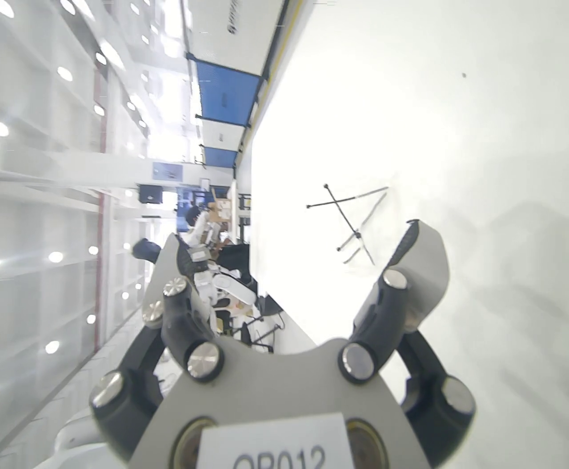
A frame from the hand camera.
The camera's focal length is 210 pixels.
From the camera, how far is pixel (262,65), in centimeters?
265

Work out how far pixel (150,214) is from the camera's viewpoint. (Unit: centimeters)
571

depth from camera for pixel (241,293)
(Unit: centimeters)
205

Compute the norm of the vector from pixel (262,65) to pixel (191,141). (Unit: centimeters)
364

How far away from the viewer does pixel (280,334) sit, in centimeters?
268

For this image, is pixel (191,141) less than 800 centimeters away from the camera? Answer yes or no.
yes

